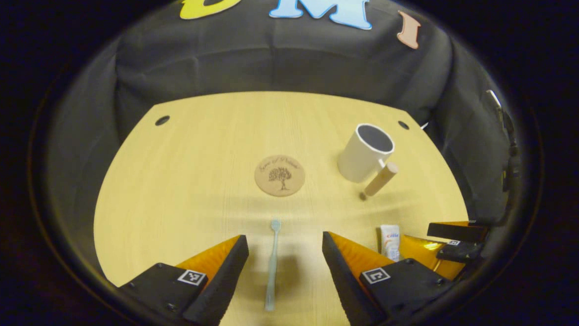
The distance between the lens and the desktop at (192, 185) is 10.9 inches.
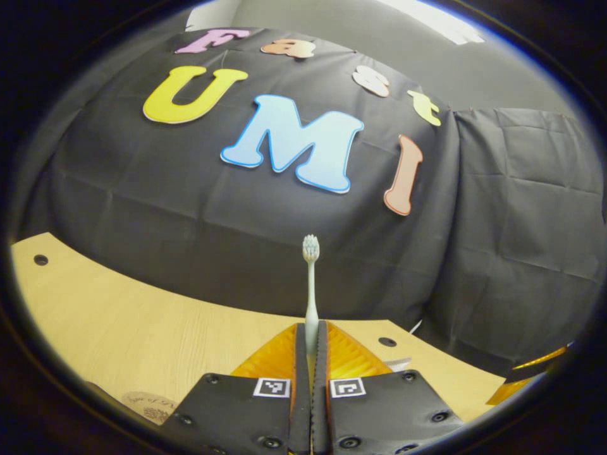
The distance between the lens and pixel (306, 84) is 24.2 inches.
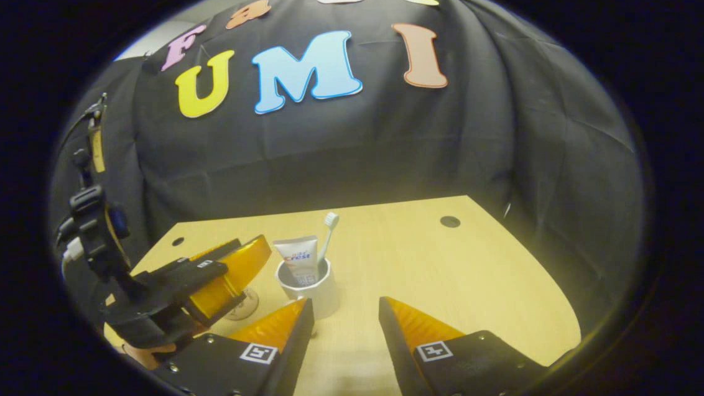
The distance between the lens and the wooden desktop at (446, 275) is 12.2 inches.
